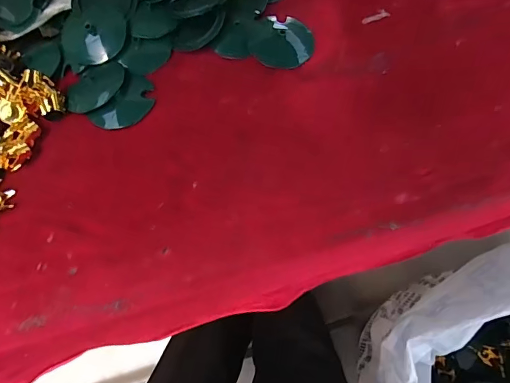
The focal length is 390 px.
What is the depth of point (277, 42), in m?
0.445
